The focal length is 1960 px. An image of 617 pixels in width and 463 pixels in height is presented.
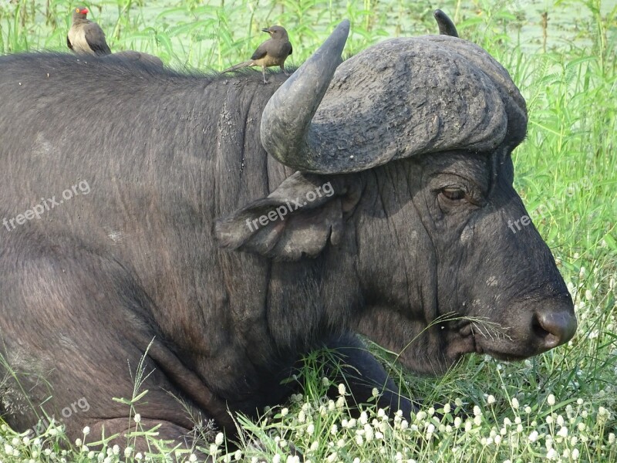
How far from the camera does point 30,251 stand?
314 inches

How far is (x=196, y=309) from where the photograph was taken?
8.24 m

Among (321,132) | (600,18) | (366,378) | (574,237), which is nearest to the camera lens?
(321,132)

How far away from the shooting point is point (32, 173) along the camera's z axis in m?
8.23

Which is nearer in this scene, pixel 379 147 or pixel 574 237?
pixel 379 147

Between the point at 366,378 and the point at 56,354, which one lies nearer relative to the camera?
the point at 56,354

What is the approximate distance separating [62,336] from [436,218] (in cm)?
164

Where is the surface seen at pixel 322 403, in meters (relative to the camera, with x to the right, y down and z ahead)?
(0.06, 0.78, 8.92)

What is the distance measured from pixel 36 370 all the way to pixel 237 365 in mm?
1065

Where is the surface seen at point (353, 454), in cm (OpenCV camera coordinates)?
(19, 94, 830)

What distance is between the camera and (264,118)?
736 cm

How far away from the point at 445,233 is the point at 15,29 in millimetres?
7071

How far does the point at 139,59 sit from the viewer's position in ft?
30.5

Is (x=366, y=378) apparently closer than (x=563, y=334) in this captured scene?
No

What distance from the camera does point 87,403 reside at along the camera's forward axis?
310 inches

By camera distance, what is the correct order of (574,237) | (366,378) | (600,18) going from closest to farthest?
(366,378)
(574,237)
(600,18)

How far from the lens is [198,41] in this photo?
15.6 meters

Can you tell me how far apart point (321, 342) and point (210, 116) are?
1.33 metres

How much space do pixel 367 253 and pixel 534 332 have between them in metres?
0.78

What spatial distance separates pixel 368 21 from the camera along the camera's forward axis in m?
19.8

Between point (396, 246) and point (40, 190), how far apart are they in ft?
4.97

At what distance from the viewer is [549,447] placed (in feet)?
26.1

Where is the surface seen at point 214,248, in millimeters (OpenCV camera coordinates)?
(-391, 72, 8187)
